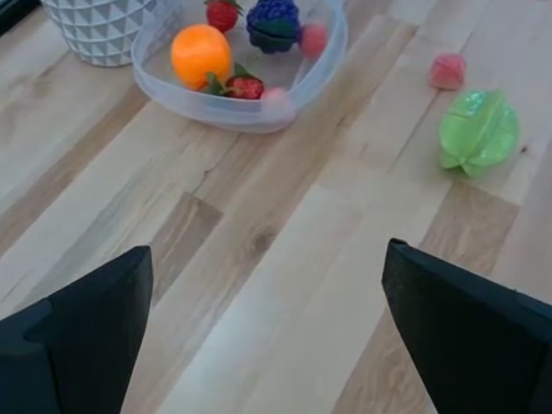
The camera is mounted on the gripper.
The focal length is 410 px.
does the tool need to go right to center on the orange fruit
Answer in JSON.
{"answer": false}
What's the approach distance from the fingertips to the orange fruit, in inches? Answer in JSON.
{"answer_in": 10.4}
